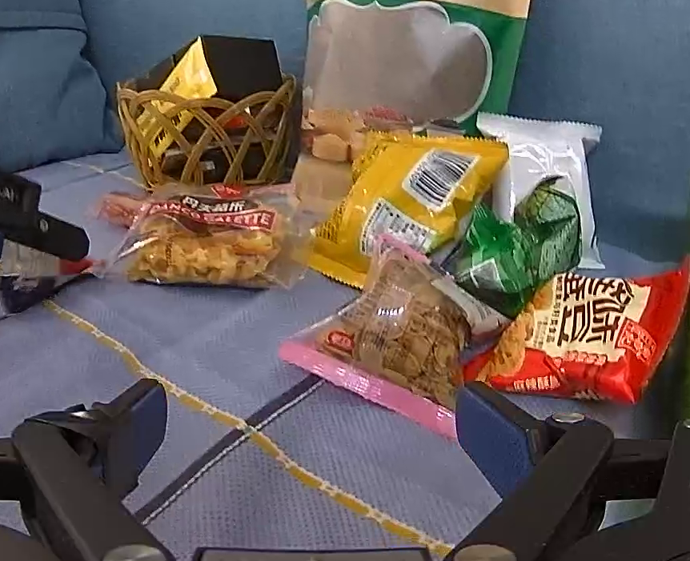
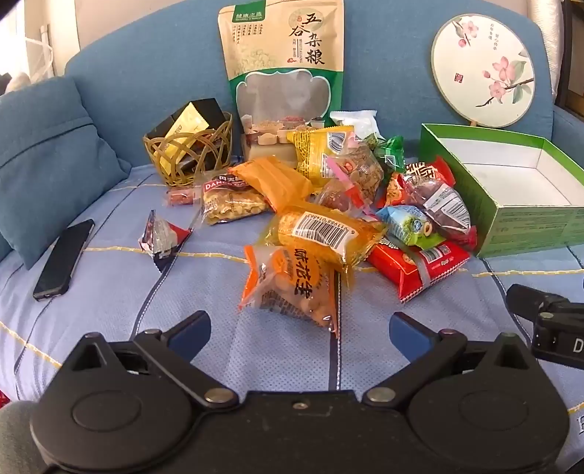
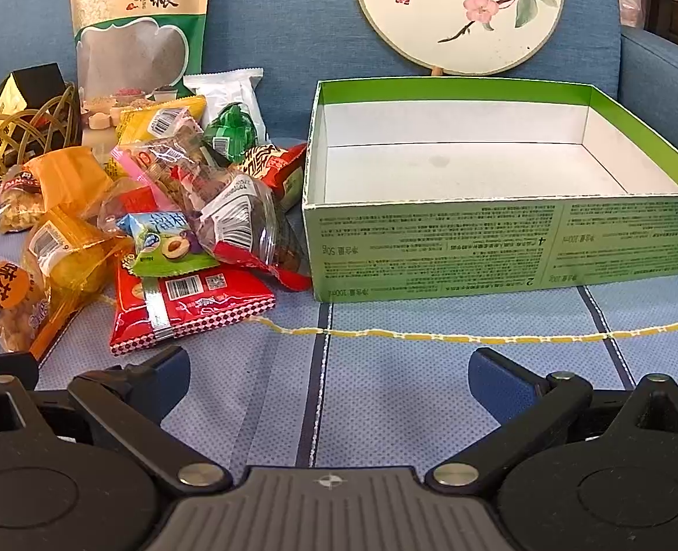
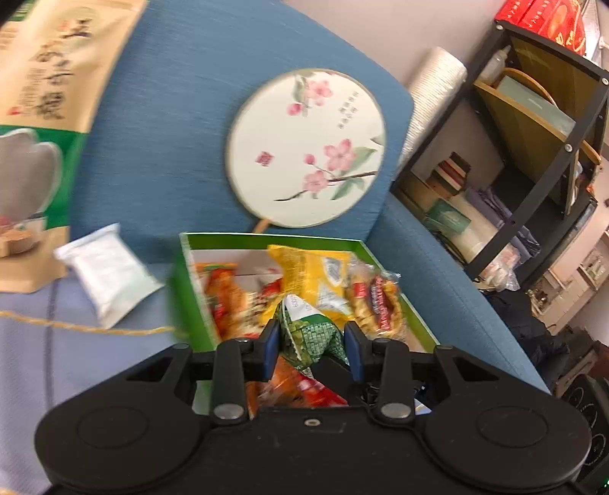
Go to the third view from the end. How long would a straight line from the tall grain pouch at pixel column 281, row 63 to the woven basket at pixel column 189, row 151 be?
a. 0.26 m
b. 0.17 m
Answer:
b
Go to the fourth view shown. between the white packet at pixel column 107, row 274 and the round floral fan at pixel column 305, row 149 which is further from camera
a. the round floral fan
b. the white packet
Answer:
a
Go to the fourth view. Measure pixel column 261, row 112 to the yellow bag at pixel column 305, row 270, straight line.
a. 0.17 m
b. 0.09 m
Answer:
a
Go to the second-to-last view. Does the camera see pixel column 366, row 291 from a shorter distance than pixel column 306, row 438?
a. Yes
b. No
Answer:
b
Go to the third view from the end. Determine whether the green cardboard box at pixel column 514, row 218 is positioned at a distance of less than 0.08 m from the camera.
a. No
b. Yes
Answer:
a
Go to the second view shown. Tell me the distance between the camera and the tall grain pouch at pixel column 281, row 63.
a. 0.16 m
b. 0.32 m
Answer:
b
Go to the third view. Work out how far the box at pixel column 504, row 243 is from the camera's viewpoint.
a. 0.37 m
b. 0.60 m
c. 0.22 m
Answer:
c
